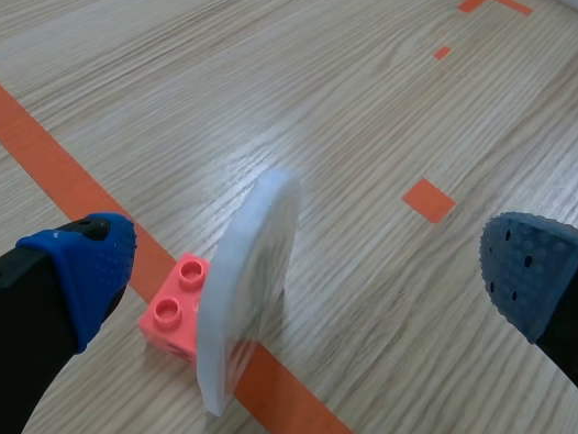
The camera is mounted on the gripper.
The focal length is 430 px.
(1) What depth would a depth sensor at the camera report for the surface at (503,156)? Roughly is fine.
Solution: The camera is 23 cm from the surface at (503,156).
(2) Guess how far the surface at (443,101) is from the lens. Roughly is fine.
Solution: Maybe 25 cm.
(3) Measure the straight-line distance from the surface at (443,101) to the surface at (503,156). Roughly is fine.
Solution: Somewhere around 5 cm.
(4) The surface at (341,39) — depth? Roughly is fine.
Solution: 27 cm, roughly.
